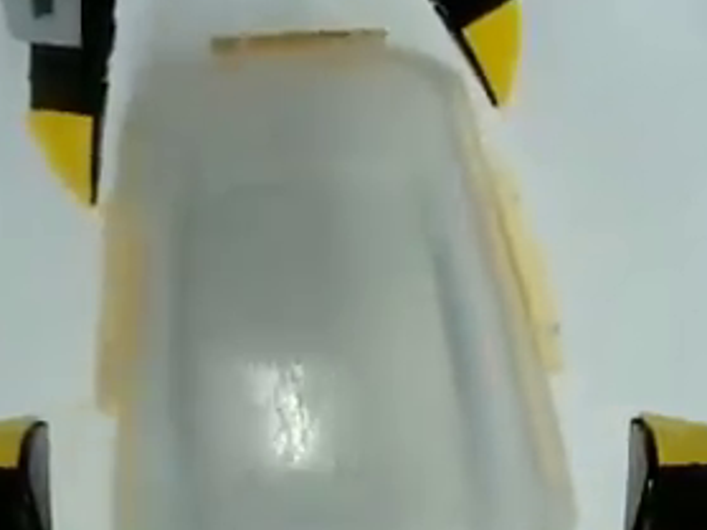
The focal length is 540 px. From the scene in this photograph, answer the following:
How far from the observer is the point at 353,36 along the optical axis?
27.3 cm

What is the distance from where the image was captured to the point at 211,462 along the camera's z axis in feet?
0.596

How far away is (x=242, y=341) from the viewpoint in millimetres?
201

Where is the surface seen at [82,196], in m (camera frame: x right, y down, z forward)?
(-0.091, -0.020, 0.164)

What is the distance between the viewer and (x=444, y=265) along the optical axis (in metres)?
0.222

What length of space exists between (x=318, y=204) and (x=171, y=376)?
9.5cm

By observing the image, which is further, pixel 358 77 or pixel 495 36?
pixel 358 77

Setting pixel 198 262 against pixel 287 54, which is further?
pixel 287 54

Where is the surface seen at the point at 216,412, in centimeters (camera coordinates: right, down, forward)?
(-4.9, 5.6, 18.9)

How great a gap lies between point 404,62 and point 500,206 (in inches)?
3.78

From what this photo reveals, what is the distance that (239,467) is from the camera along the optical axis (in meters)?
0.182

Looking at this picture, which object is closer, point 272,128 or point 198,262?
point 198,262

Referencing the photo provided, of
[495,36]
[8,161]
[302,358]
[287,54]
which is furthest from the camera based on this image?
[287,54]

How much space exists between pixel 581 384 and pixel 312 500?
0.376ft

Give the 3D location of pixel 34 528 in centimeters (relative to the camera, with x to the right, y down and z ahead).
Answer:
(-5.2, 4.7, 7.1)

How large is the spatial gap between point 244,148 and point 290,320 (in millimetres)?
84

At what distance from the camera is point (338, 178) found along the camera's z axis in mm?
235

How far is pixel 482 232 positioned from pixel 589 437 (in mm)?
100

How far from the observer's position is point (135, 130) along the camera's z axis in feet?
0.776

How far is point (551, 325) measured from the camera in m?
0.214

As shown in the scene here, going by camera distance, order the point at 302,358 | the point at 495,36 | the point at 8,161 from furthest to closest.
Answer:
1. the point at 8,161
2. the point at 302,358
3. the point at 495,36

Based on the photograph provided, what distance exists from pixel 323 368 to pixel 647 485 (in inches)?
5.24

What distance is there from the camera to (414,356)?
0.672ft
